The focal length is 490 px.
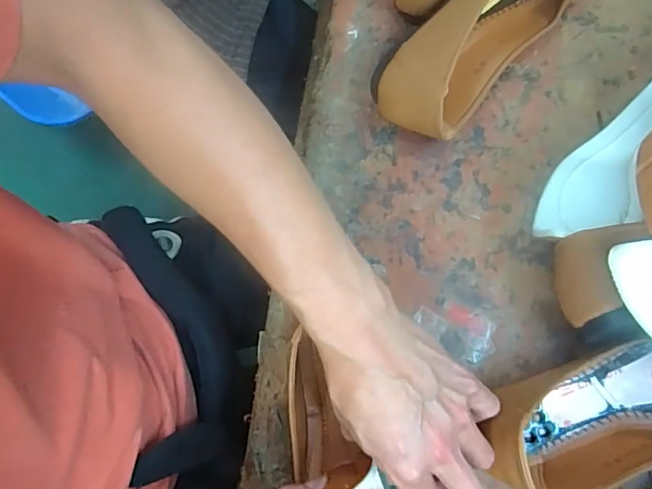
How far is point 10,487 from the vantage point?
296mm

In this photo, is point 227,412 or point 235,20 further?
point 235,20

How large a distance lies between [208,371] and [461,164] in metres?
0.30

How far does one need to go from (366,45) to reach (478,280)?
235mm

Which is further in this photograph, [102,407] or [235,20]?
[235,20]

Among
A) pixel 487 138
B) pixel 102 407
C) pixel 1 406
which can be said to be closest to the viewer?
pixel 1 406

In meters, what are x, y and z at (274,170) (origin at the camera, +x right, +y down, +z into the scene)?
(-0.028, -0.041, 0.269)

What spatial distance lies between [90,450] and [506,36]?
47.3 centimetres

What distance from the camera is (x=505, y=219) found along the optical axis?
0.41 m

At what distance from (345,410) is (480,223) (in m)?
0.20

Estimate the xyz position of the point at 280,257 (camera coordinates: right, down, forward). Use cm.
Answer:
(-2.5, 0.7, 27.6)

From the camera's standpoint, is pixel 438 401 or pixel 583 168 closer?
pixel 438 401

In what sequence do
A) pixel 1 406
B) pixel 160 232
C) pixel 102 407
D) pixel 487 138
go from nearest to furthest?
pixel 1 406 < pixel 102 407 < pixel 487 138 < pixel 160 232

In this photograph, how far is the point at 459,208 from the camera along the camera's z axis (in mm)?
418

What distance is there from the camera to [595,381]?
15.06 inches

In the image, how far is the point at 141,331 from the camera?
451 millimetres

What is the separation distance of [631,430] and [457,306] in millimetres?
153

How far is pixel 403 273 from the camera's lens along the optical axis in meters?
0.41

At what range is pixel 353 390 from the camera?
29.9 cm

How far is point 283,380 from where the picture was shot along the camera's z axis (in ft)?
1.31

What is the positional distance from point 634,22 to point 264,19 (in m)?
0.37

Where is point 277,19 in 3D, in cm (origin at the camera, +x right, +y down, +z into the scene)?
(-5.4, -25.5, 54.8)

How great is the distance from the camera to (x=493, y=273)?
1.333 ft
